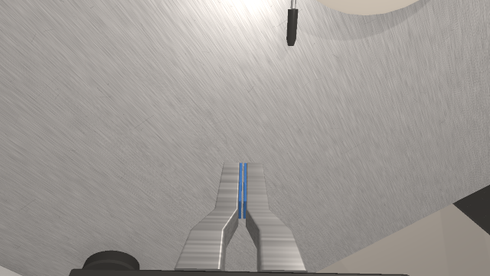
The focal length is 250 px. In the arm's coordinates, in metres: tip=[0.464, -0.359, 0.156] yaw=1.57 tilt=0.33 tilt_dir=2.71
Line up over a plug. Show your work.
Plug: at (292, 24)
Spot straight below the gripper: (220, 66)
Offset right in the image ≈ 0.079 m
Offset up in the image ≈ 0.047 m
Image right, in the arm's axes = (cos(yaw), sin(yaw)) = (cos(1.57), sin(1.57)) = (0.001, 1.000)
Image up, in the arm's axes = (-sin(yaw), cos(yaw)) = (-1.000, 0.001)
Move = offset right * image right + offset up * image up = 0.079 * (0.001, 1.000) + 0.047 * (-1.000, 0.001) = (-0.047, 0.079) m
Target = tip + move = (0.464, -0.359) + (-0.047, 0.079) = (0.417, -0.280) m
Distance to move = sqrt((-0.047)^2 + 0.079^2) = 0.092 m
Lined up already (within 0.02 m)? 0.092 >= 0.02, so no
